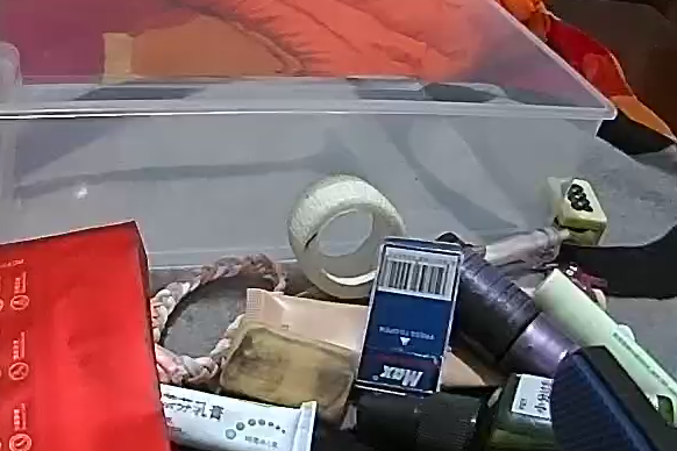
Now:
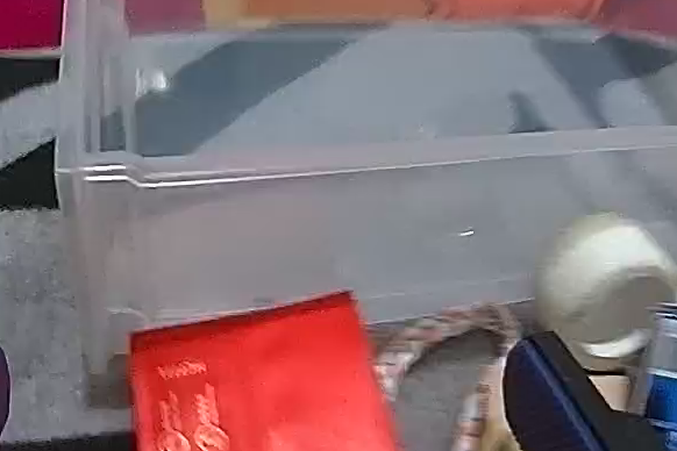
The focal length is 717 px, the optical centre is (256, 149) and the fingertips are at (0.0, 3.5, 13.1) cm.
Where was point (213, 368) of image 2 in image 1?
[29, 262]
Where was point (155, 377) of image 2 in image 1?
out of view
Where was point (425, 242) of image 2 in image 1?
[210, 195]
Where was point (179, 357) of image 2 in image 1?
[8, 257]
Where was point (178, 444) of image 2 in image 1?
out of view
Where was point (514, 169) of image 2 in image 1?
[278, 127]
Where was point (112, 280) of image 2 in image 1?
out of view
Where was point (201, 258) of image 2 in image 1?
[38, 204]
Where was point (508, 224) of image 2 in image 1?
[275, 183]
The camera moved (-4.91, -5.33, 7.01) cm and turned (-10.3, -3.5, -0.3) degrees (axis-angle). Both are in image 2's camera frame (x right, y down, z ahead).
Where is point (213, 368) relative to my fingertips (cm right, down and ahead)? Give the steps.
Same point in image 1: (29, 262)
Lens distortion: small
Corrected for the turn = (29, 262) rotated by (10.3, 3.5, 0.3) degrees = (79, 130)
Shift in y = 130 - 368 = -238 px
Pixels from centre = 130 - 149 = -19 px
Depth = (focal length × move down - pixels from centre × move ahead) / shift = (717 × (-5.33) - (-19) × 7.01) / (-238) = (-3821.61 - (-133.19)) / (-238) = -3688.42 / (-238) = 15.5 cm
Right of the camera ≈ -1.0 cm
Down from the camera ≈ 4.9 cm
Offset = (right, down, depth) - fingertips = (-1.0, 4.9, 15.5) - (0.0, 3.5, 13.1) = (-1.0, 1.4, 2.4) cm
Would closing now pinch that exact spot? no
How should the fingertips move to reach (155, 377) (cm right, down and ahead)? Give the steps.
Same point in image 1: out of view, so can't triangulate
Depth ≈ 15.4 cm
Right of the camera ≈ -2.3 cm
Down from the camera ≈ 5.1 cm
Offset = (right, down, depth) - fingertips = (-2.3, 5.1, 15.4) - (0.0, 3.5, 13.1) = (-2.3, 1.6, 2.3) cm
Would closing now pinch that exact spot? no
